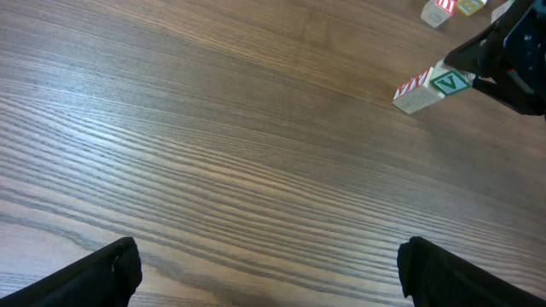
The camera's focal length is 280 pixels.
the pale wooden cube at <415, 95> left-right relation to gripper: right
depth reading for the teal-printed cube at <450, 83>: 30 centimetres
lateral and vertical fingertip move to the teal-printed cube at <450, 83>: right: 19 centimetres and up: 1 centimetre
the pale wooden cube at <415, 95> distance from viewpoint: 34 centimetres
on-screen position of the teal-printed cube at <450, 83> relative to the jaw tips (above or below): above
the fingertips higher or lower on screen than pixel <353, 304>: higher
